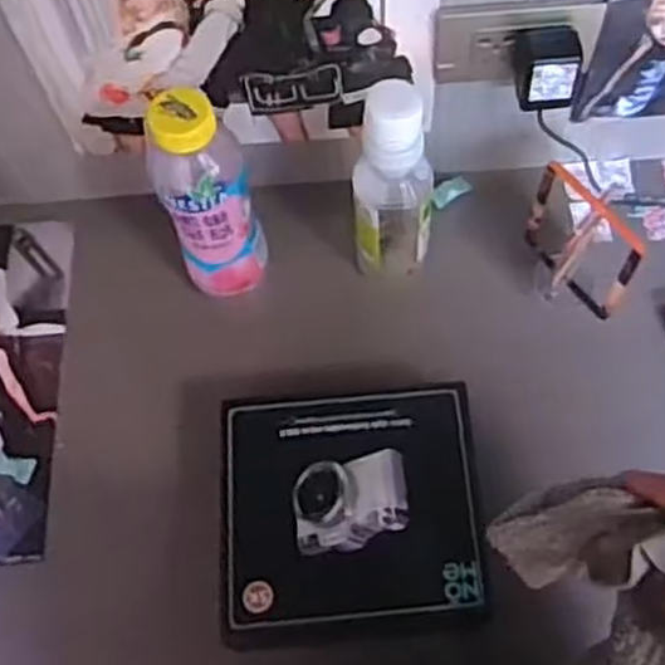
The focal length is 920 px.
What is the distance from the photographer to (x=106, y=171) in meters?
0.776

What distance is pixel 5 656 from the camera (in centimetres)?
66.3

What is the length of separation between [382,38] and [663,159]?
0.304m

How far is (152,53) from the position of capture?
0.646 meters

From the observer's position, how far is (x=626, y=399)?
0.717 m

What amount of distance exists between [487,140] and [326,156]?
0.136 metres

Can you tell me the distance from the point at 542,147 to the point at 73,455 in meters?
0.449

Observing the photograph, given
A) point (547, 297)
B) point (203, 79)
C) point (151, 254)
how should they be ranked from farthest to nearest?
point (151, 254), point (547, 297), point (203, 79)

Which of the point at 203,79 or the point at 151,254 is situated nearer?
the point at 203,79

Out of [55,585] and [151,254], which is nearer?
[55,585]

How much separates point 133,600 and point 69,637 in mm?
48

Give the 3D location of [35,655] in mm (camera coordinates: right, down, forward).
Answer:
(-201, 220, 662)

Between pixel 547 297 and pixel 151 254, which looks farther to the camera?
pixel 151 254

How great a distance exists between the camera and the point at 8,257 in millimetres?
791

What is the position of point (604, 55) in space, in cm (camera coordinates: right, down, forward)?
(20.3, -20.7, 66.1)

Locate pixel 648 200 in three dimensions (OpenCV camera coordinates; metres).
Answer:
(0.281, -0.118, 0.790)

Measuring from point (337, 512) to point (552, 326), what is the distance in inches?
9.85

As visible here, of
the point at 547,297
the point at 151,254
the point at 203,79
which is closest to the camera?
the point at 203,79

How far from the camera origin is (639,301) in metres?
0.748

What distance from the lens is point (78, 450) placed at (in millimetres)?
712

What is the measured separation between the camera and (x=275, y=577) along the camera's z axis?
24.33 inches

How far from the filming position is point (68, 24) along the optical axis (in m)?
0.620

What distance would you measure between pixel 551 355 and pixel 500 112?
0.202 m
